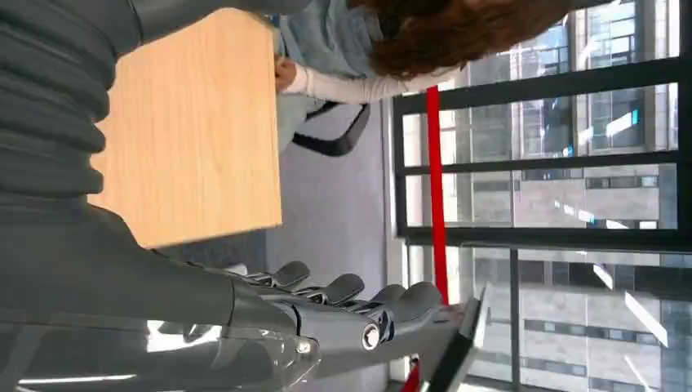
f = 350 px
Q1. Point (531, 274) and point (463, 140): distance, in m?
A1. 1.43

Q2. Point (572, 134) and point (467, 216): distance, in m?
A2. 1.15

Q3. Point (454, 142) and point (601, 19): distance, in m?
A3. 1.49

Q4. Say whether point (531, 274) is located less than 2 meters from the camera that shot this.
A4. no

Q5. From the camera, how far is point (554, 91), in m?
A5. 3.02

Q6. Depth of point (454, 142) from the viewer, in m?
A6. 3.45

